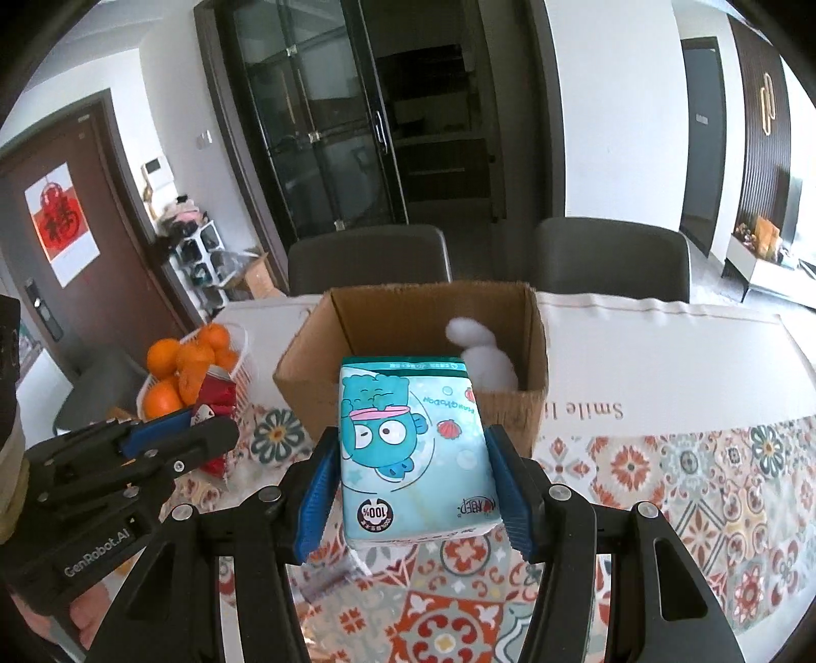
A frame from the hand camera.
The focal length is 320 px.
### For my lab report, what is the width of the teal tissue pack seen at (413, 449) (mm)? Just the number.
49

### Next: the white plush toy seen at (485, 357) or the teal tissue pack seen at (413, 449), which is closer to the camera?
teal tissue pack

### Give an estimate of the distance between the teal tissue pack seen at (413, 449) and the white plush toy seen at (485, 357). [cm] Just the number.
23.7

